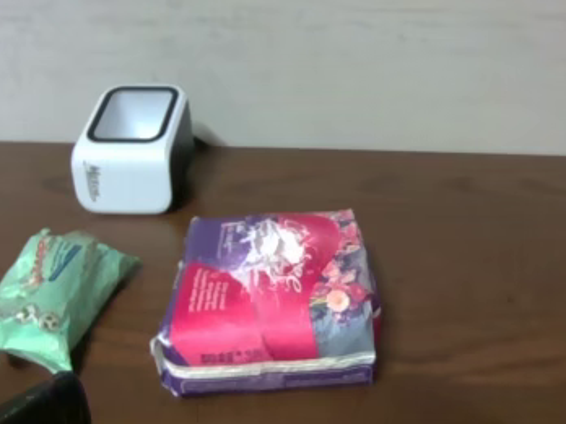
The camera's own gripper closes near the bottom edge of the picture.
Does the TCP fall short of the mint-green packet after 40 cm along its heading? No
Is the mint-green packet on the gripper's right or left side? Left
